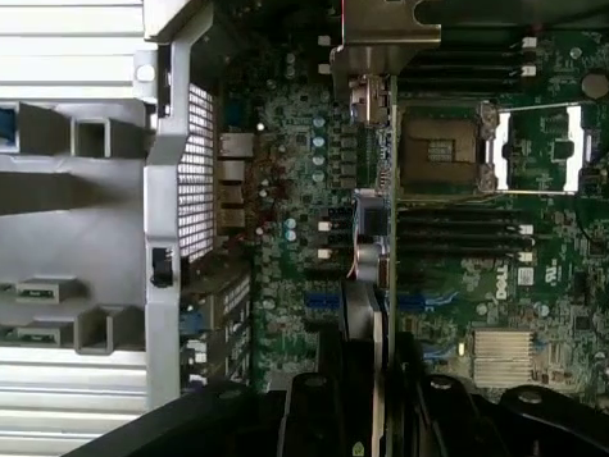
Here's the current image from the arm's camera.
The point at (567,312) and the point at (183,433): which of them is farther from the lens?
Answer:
the point at (567,312)
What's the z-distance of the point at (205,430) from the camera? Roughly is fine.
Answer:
9 cm
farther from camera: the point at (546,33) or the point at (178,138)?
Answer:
the point at (546,33)
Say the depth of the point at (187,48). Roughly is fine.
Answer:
25 cm
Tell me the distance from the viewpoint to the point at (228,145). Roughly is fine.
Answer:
36 cm
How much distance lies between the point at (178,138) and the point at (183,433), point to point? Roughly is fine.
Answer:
19 cm
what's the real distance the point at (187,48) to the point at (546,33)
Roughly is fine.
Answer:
27 cm
